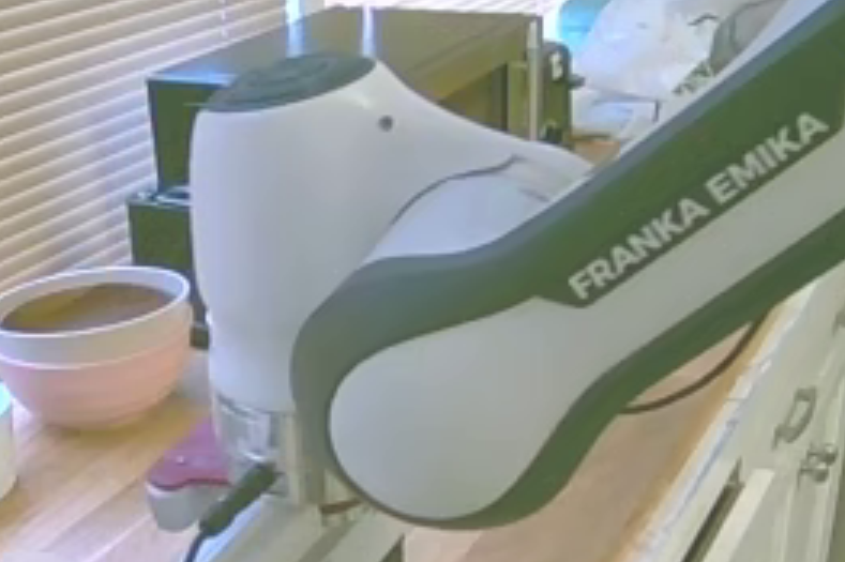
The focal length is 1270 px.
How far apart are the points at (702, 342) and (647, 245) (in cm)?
3.6
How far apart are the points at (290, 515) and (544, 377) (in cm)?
18.4
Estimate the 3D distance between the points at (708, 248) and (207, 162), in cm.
21.0
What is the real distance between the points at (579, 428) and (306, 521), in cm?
18.2
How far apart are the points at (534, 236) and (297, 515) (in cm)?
20.6
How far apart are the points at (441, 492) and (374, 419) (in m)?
0.033
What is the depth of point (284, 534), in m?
0.537
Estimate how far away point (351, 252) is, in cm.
49.2
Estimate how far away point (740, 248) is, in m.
0.362
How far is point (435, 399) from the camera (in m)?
0.396
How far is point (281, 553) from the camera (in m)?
0.536
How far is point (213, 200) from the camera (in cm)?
49.8
